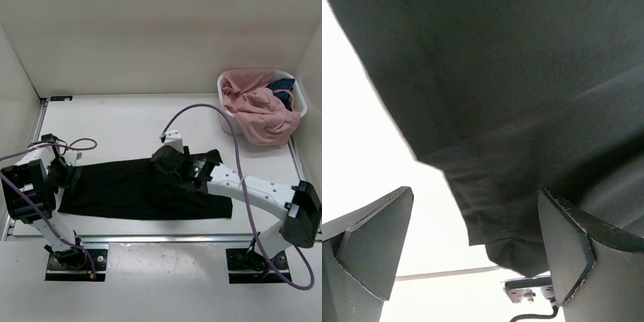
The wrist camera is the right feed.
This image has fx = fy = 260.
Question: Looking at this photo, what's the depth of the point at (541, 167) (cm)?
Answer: 13.2 centimeters

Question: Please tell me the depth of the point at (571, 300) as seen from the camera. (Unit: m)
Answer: 0.092 meters

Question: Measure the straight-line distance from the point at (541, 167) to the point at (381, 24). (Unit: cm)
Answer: 9.1 centimeters

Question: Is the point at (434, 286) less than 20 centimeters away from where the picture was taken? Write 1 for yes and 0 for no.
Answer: 0

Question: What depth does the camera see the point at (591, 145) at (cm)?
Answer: 12.3 centimeters

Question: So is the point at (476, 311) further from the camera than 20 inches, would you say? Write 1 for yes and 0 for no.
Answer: 0

